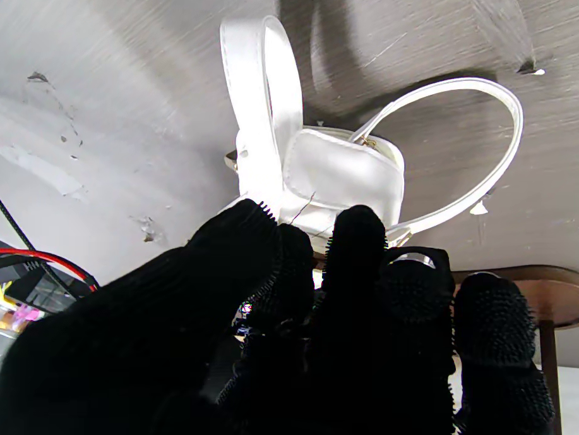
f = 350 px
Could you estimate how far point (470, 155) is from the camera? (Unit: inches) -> 9.1 inches
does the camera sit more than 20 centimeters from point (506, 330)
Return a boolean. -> False
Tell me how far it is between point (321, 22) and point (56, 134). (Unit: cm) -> 32.9 centimeters
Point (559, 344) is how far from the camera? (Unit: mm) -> 420 millimeters
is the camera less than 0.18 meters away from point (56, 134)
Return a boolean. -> False
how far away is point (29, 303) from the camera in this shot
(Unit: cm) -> 215.0 centimeters
